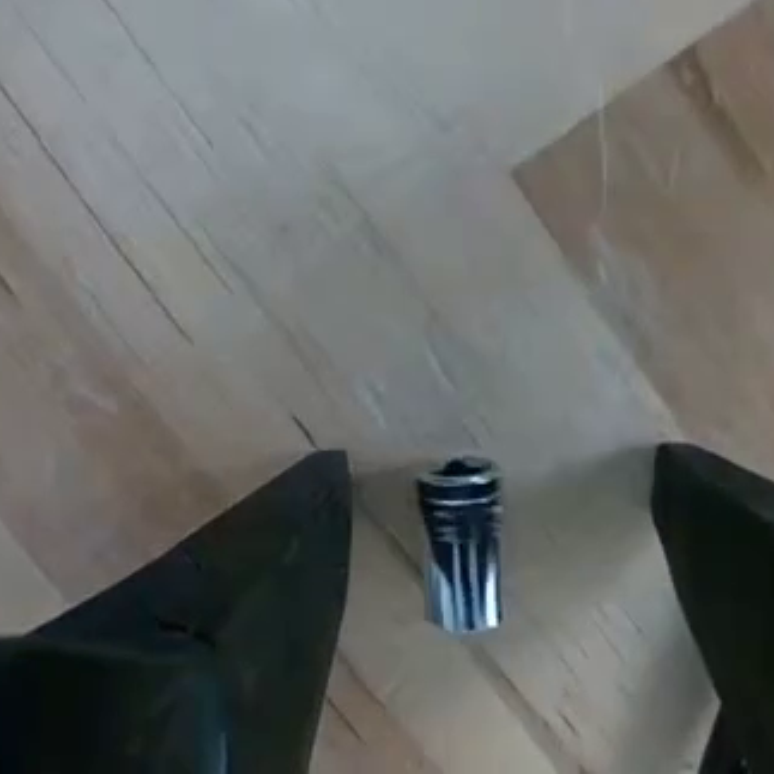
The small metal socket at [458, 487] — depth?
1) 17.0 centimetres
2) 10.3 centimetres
2
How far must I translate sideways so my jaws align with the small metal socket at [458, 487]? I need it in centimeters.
0.8 centimetres to the left
